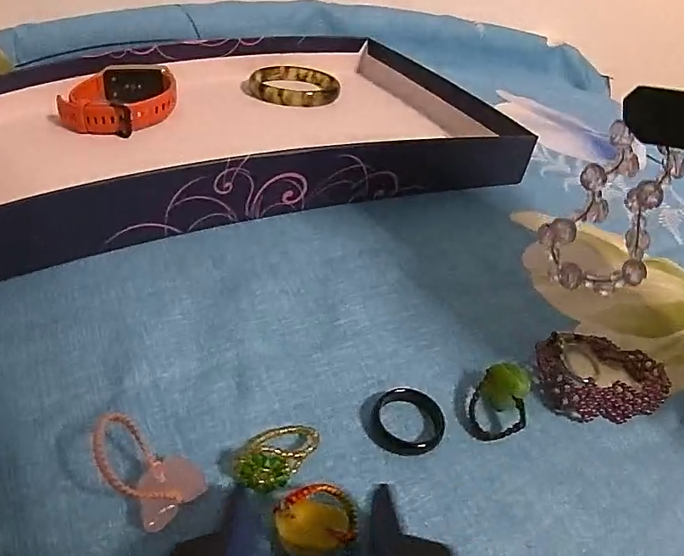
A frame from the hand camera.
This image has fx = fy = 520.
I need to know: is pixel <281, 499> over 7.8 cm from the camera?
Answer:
Yep.
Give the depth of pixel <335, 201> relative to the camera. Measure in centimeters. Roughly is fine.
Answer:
24 cm.
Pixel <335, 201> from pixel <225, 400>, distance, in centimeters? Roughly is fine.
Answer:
12 cm.
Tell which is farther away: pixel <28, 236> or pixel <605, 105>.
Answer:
Pixel <605, 105>.
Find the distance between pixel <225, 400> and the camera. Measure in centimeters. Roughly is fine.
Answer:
15 cm.
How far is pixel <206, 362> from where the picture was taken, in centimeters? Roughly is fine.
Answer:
16 cm.
